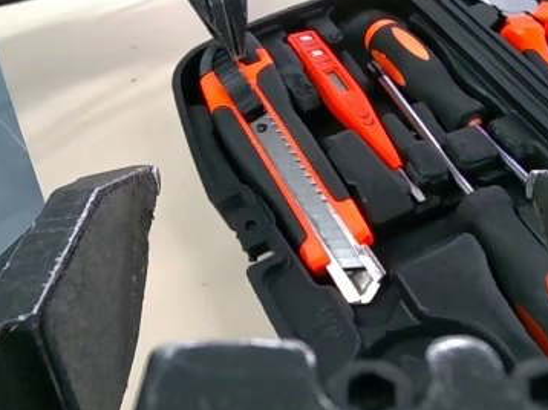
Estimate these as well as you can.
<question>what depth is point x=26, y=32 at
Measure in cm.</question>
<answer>39.1cm</answer>
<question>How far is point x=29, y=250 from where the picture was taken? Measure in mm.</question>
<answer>67mm</answer>
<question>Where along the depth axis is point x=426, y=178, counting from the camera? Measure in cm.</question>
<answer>25.1cm</answer>
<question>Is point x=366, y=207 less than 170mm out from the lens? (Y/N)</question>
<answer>N</answer>
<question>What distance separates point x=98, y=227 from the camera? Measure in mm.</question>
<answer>75mm</answer>
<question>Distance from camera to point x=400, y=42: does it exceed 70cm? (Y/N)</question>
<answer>N</answer>
